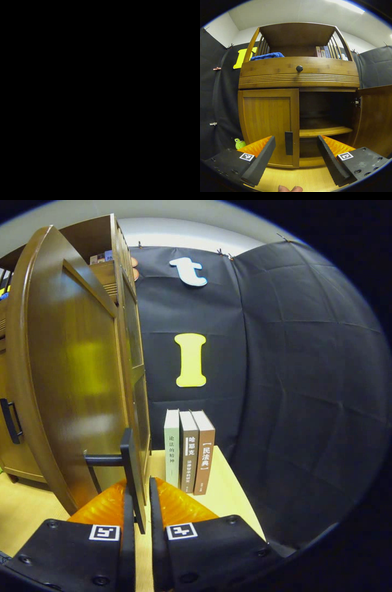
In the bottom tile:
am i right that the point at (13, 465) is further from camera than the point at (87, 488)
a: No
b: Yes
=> b
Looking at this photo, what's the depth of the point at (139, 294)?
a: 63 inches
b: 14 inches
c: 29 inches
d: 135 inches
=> c
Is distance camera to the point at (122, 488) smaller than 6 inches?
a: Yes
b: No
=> a
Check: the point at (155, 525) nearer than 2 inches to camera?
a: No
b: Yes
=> a
